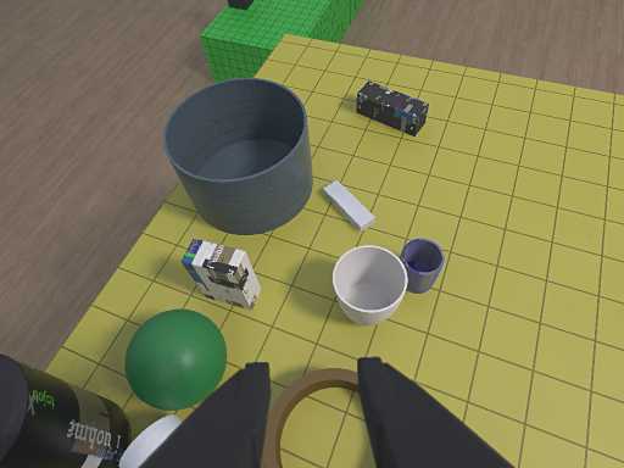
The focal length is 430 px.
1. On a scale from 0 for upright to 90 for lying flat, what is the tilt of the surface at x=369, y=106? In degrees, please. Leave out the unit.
1
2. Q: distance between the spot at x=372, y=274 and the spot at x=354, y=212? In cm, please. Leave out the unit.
6.5
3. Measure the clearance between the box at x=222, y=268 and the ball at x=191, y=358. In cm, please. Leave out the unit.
2.4
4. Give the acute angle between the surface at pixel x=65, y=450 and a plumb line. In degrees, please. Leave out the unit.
0
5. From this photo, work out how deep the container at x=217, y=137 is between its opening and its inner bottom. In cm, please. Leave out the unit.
7.4
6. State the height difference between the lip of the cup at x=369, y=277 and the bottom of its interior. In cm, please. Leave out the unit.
4.6
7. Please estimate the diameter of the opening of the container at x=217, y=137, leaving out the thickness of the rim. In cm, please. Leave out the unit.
11.5
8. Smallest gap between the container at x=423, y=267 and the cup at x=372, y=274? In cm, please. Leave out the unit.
0.5
